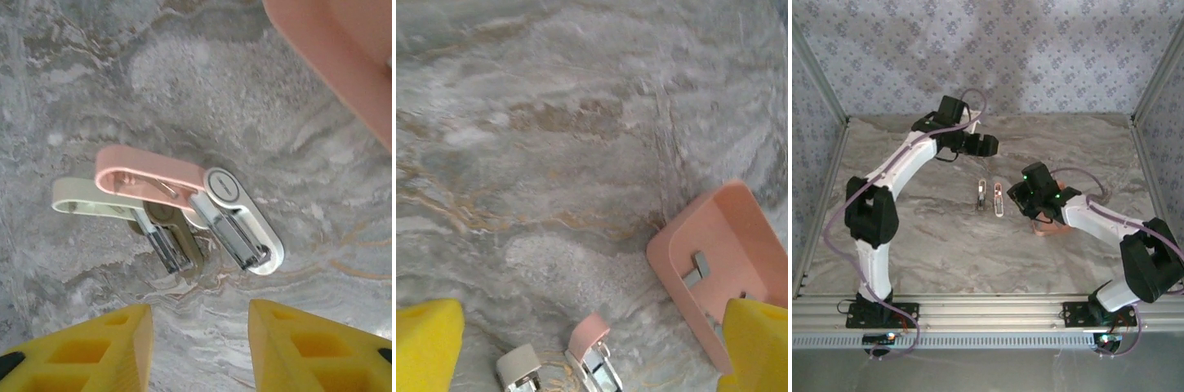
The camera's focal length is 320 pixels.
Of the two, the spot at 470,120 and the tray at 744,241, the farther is the tray at 744,241.
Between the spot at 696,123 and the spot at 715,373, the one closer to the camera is the spot at 715,373.
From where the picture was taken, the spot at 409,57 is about 0.249 meters away.
